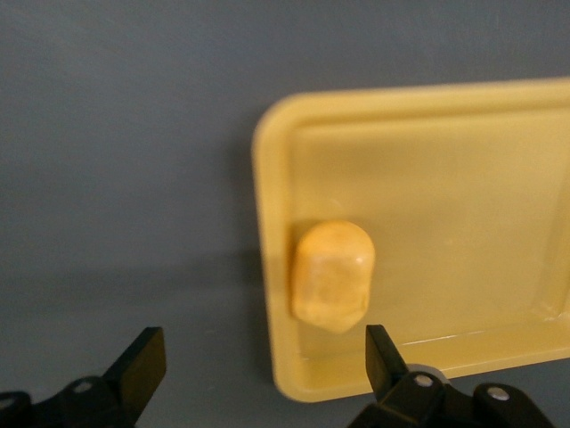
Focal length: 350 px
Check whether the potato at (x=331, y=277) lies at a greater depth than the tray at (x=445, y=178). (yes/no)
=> No
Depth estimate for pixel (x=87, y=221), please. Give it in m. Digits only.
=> 0.249
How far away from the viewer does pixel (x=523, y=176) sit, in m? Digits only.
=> 0.292
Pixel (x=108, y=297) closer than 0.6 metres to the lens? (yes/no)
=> Yes
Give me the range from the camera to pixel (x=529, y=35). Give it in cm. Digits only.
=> 25.2
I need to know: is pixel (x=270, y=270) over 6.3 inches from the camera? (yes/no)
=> Yes
